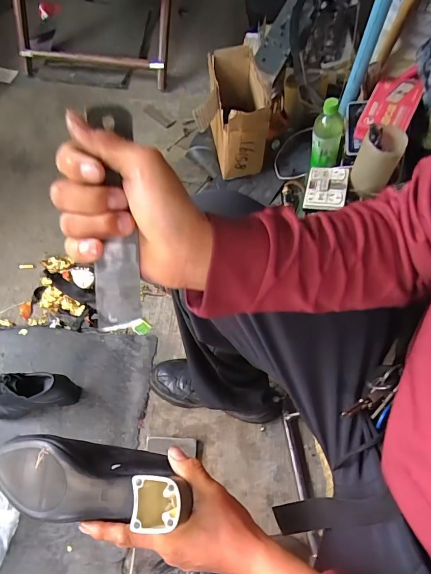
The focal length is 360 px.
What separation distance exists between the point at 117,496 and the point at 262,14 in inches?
41.57

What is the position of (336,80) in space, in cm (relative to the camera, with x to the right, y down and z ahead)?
(27.4, -45.9, 92.4)

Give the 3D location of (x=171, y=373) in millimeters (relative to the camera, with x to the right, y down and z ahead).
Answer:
(-92, 183, 723)

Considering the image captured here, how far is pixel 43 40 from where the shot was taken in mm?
1077

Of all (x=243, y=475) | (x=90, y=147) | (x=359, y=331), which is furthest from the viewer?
(x=243, y=475)

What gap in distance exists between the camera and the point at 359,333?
37.9 centimetres

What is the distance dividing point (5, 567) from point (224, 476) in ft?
1.346

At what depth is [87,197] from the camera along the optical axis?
25.8cm

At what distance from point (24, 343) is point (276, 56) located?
86.8cm

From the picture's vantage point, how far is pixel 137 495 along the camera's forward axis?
30.4 cm

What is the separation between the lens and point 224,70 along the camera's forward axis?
83.2cm

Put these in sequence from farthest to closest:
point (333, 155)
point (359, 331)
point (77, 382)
1. point (333, 155)
2. point (77, 382)
3. point (359, 331)

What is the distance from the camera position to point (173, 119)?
1.057 metres

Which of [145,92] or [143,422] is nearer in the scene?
[143,422]

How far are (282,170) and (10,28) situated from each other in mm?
789

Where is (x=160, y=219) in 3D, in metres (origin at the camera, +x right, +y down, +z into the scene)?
(-0.039, -0.044, 0.260)

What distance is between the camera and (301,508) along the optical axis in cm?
37.1

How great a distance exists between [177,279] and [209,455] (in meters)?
0.520

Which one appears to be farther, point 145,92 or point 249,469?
point 145,92

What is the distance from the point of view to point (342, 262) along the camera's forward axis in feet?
1.027

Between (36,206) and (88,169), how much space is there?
87.0 centimetres

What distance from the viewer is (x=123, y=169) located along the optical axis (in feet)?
0.851

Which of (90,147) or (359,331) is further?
(359,331)
